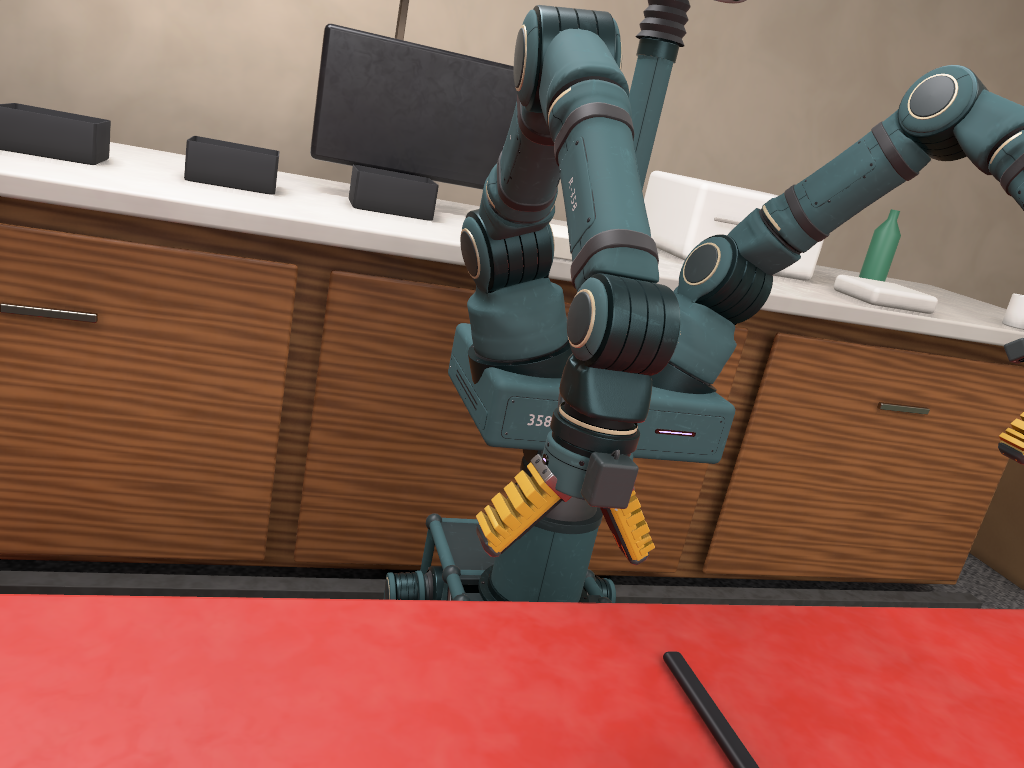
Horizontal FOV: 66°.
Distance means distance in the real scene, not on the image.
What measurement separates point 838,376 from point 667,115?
1.549 metres

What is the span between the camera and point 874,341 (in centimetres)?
230.2

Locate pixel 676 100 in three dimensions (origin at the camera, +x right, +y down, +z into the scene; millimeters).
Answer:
(683, -1176, 3288)

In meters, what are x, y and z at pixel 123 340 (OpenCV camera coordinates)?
(-0.840, -0.094, 1.714)

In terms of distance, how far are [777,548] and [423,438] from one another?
3.849 ft

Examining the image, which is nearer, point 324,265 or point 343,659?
point 343,659

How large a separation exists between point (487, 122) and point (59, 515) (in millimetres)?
1427

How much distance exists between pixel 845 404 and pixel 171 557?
185.7 cm

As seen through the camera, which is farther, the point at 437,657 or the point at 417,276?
the point at 417,276

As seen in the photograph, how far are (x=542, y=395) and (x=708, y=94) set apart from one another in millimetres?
2654

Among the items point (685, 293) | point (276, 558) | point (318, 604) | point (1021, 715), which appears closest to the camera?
point (318, 604)

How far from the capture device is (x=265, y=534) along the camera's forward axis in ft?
6.429

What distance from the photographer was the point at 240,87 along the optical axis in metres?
2.857

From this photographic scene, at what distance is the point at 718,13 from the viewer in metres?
3.207

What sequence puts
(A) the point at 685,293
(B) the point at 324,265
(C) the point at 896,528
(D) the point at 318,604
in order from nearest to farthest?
1. (D) the point at 318,604
2. (A) the point at 685,293
3. (B) the point at 324,265
4. (C) the point at 896,528

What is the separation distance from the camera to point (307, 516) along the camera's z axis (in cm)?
197.1

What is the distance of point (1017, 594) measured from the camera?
116.29 inches

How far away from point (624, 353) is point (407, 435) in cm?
144.3

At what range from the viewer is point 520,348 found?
3.658ft

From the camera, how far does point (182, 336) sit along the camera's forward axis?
1.742 metres

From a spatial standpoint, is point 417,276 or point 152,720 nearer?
point 152,720

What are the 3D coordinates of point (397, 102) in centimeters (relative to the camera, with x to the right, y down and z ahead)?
(-29.6, -72.7, 204.7)

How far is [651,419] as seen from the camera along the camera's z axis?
115.1cm
